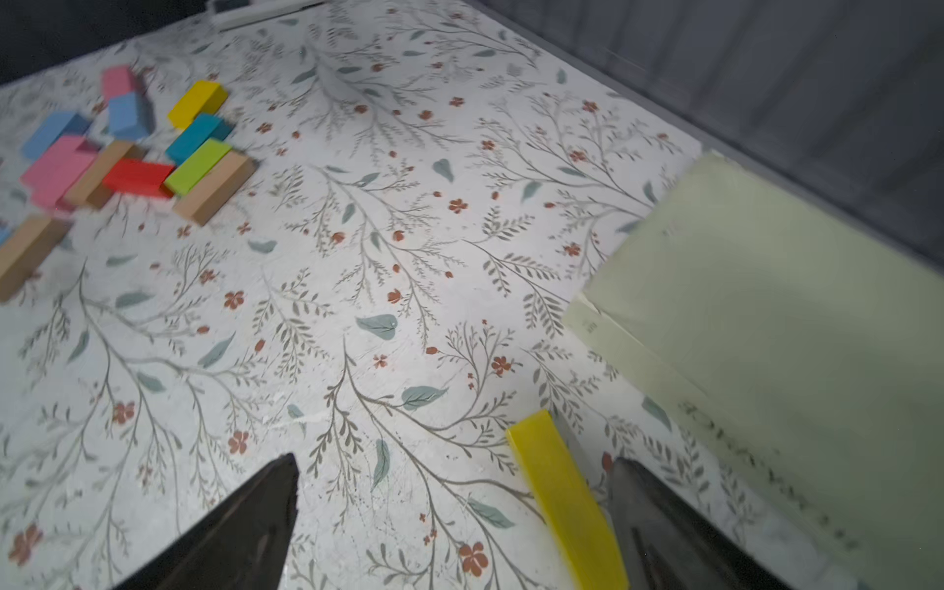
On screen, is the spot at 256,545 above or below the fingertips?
Below.
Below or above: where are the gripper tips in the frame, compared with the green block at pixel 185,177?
Below.
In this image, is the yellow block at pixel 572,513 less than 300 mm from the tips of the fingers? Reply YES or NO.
YES.
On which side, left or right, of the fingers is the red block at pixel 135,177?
left
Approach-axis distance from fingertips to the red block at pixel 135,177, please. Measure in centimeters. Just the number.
26.4
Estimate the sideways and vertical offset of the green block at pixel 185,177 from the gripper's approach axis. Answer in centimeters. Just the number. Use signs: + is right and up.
(-26.3, 3.7)
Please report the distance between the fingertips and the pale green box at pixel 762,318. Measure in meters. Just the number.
0.214
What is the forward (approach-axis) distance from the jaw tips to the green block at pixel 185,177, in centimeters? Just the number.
26.2
